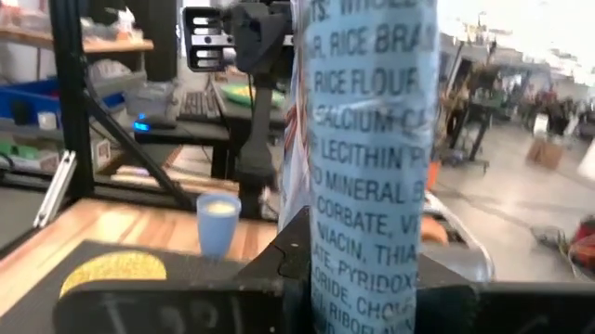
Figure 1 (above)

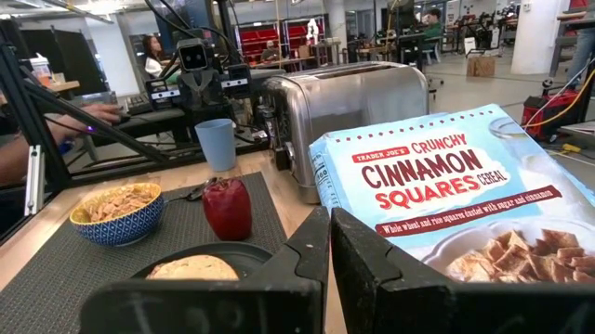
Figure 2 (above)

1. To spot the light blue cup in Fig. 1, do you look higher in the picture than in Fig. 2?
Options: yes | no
no
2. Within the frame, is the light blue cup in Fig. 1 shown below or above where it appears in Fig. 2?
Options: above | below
below
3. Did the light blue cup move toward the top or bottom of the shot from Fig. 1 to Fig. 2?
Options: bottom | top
top
